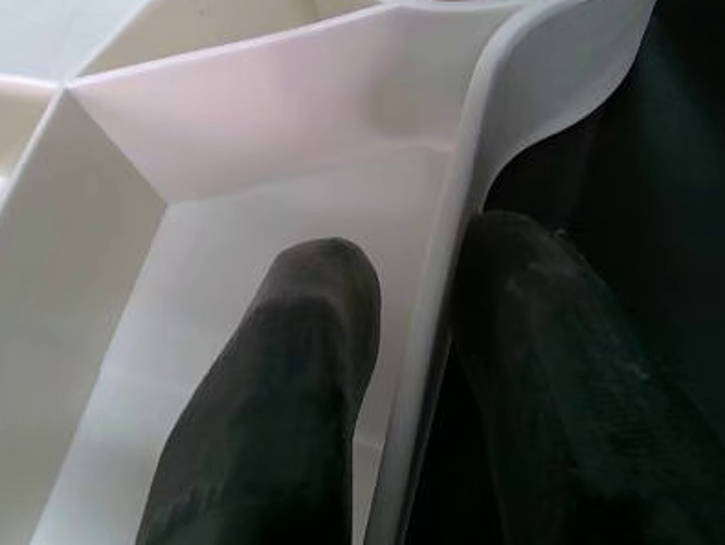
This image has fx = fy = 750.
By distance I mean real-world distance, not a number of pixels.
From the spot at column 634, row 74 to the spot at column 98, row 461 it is 12.1 centimetres.
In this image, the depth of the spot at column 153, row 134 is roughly 13.6 centimetres.
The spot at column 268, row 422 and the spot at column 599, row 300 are 3.4 centimetres apart.
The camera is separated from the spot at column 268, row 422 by 6.3 centimetres.
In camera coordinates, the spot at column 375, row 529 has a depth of 7.9 centimetres.
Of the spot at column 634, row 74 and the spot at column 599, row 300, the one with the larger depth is the spot at column 634, row 74.
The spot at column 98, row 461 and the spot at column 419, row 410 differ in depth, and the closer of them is the spot at column 419, row 410.
